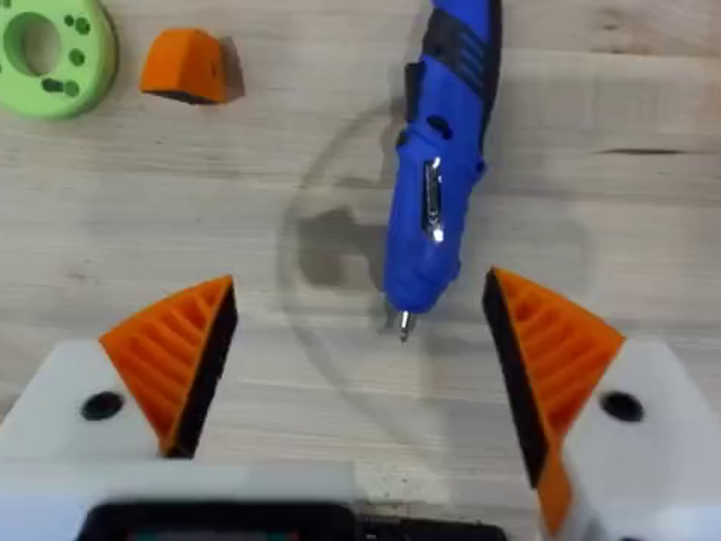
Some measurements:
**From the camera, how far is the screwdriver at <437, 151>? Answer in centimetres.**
Approximately 31.8 centimetres.

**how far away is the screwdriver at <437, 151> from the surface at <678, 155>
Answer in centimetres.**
Approximately 16.1 centimetres.

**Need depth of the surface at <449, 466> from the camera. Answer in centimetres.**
Approximately 40.6 centimetres.

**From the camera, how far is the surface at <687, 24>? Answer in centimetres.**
Approximately 33.7 centimetres.

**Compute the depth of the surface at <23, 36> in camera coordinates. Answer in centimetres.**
Approximately 34.8 centimetres.

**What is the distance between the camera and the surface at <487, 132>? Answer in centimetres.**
Approximately 35.5 centimetres.

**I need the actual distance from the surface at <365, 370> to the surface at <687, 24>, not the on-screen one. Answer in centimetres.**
Approximately 30.0 centimetres.

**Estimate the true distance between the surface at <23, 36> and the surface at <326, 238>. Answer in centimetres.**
Approximately 23.6 centimetres.

